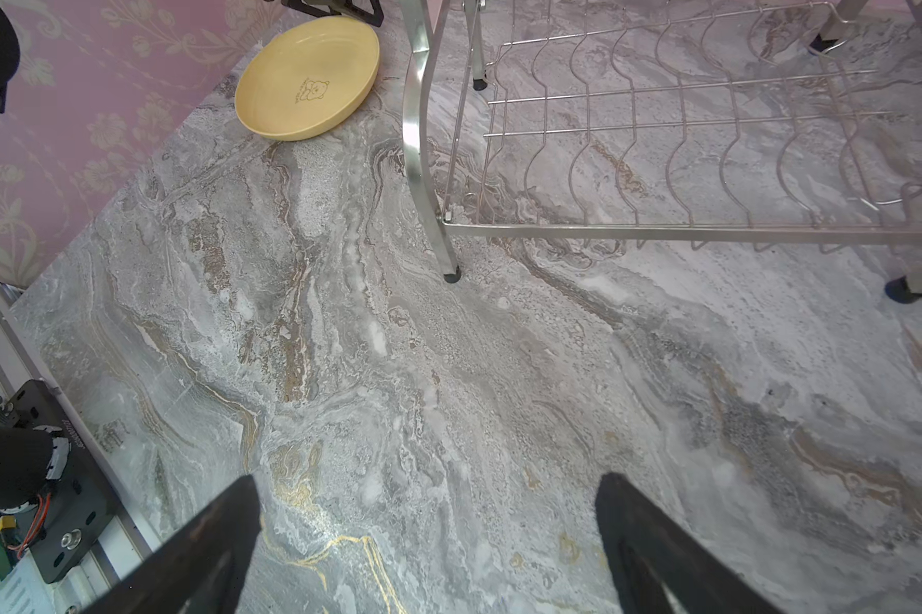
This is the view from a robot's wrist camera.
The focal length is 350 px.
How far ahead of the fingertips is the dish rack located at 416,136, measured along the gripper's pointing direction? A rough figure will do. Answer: 0.17 meters.
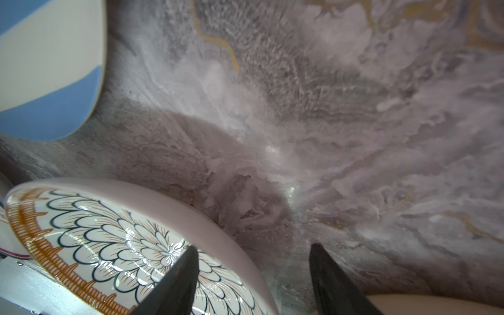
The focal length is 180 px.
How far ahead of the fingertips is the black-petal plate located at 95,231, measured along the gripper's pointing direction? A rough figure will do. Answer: 0.05 meters.
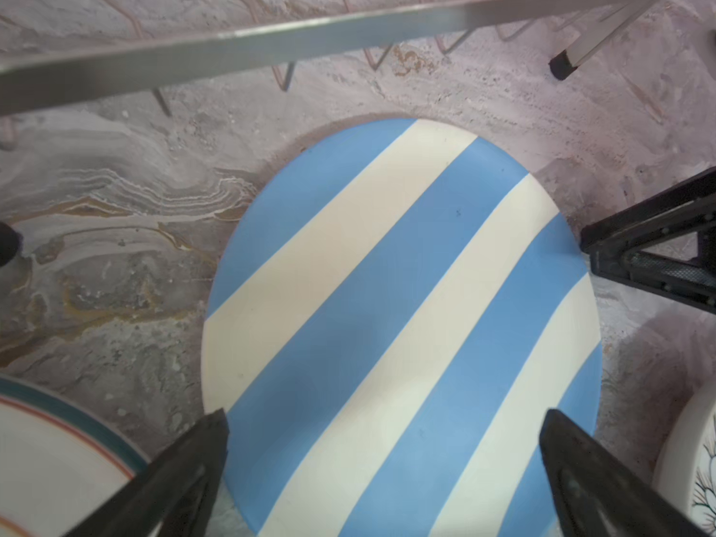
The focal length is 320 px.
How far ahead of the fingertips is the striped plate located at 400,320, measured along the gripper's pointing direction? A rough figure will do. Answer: 0.06 meters.
